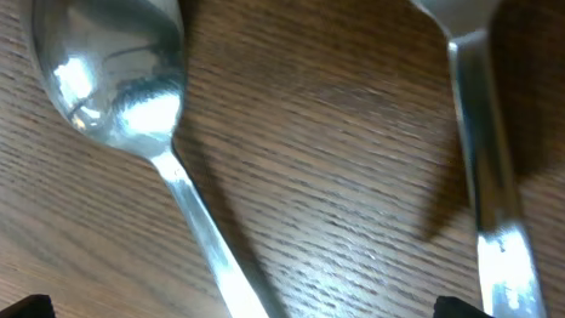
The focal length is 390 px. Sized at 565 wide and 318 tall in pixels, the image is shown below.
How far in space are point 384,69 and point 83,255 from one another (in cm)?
11.2

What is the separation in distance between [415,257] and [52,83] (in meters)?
0.107

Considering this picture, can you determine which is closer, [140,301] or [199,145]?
[199,145]

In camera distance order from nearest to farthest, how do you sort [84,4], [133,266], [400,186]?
[84,4] → [400,186] → [133,266]

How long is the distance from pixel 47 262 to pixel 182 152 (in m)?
0.071

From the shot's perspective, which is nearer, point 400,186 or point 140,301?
point 400,186

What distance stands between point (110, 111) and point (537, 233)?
113mm

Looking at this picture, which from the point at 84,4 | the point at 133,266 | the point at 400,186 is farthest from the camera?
the point at 133,266

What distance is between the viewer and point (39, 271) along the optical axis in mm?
133

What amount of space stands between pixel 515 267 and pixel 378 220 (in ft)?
0.126

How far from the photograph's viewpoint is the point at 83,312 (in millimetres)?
139

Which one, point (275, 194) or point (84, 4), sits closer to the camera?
point (84, 4)

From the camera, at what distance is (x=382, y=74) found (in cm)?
9.7

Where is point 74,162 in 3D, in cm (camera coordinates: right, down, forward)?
(-6.4, 0.1, 11.4)

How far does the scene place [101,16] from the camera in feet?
0.283

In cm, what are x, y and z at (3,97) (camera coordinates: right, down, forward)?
(-8.3, -1.8, 10.9)

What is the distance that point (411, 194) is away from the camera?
10.8 cm

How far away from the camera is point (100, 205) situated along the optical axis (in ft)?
0.392

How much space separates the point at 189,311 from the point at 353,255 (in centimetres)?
6.0

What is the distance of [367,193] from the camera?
0.109m

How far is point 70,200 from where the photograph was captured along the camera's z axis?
120 mm

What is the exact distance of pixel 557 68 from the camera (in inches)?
3.68

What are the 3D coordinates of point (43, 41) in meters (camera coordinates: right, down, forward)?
(-0.058, -0.028, 0.089)
